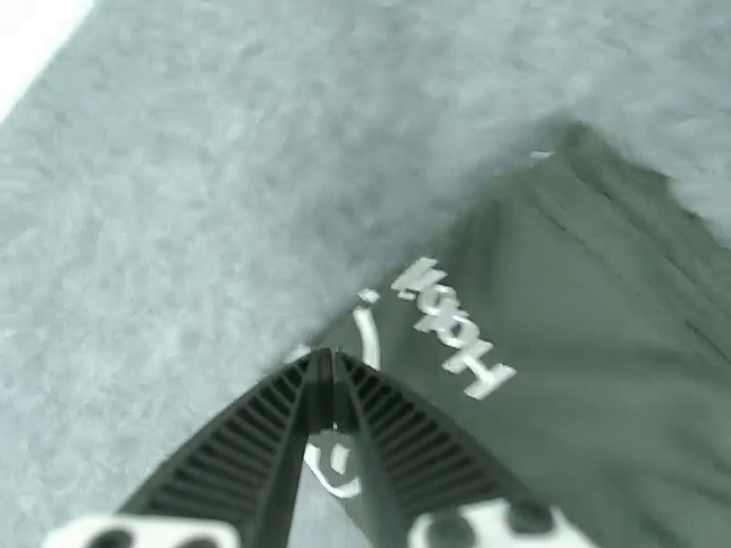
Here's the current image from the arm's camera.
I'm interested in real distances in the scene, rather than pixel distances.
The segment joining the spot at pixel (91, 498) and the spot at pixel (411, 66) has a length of 25.2 cm.
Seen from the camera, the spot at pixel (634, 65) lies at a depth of 21.9 cm.
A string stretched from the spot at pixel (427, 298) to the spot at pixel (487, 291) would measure 2.5 cm.
